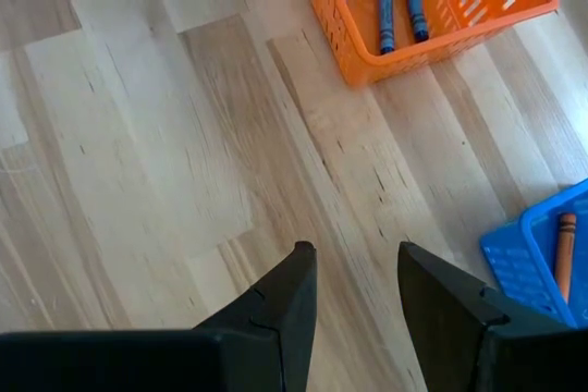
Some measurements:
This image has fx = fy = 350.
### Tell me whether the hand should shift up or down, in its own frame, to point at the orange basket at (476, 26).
up

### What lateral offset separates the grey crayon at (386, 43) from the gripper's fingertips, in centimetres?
2.3 cm to the right

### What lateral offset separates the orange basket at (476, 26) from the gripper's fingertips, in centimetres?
5.8 cm to the right

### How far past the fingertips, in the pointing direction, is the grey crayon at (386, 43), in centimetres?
13.1 cm

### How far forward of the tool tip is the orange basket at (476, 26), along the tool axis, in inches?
3.4 in

